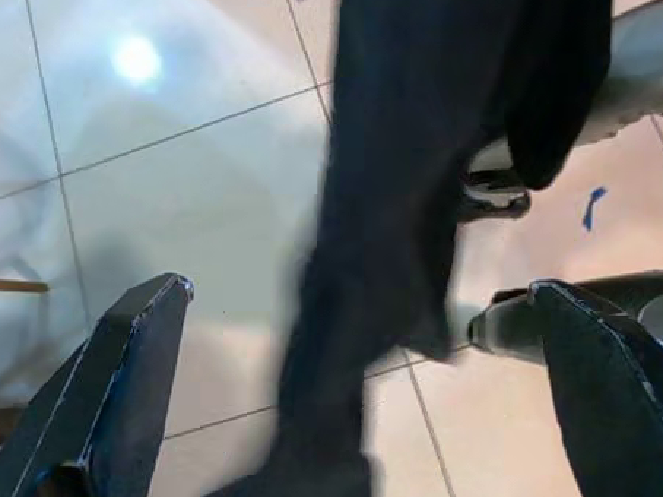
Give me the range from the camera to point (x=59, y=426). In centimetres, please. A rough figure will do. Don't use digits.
seven centimetres

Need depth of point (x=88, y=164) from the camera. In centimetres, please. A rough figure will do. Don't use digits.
one hundred six centimetres

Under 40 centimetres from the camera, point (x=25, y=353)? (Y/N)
N

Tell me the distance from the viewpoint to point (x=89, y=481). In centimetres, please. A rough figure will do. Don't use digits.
seven centimetres

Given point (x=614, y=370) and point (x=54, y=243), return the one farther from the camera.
point (x=54, y=243)

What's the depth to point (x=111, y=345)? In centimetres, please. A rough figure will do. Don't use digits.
eight centimetres

